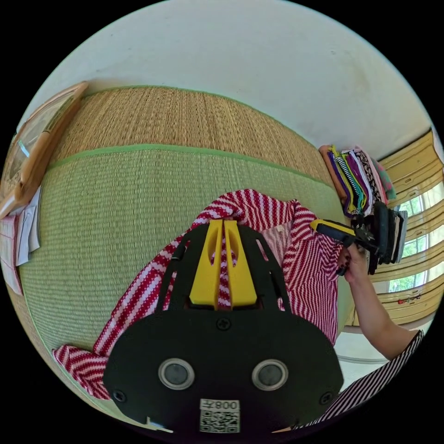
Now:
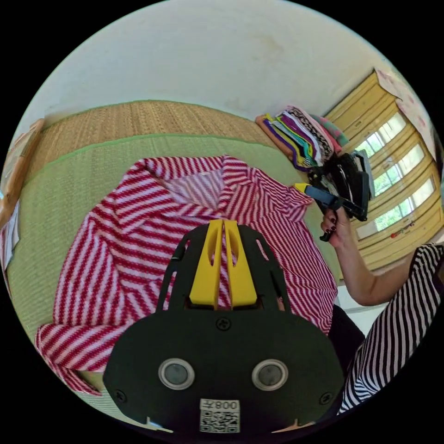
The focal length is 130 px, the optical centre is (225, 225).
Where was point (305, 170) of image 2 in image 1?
[350, 217]
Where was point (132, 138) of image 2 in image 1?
[209, 152]
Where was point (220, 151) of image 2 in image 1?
[294, 192]
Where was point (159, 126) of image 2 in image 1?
[239, 140]
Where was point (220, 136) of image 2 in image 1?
[295, 170]
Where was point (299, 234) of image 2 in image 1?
[329, 292]
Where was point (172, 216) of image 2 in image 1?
hidden
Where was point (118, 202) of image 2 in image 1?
hidden
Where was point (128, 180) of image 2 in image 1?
hidden
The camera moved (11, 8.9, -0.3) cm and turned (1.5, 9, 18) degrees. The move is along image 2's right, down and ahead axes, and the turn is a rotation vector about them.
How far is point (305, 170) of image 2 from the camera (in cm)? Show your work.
Match in image 1: (350, 217)
Lens distortion: too large to triangulate
Estimated depth ≈ 70.2 cm
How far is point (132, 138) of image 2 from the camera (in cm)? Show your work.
Match in image 1: (209, 152)
Lens distortion: too large to triangulate
Estimated depth ≈ 21.0 cm
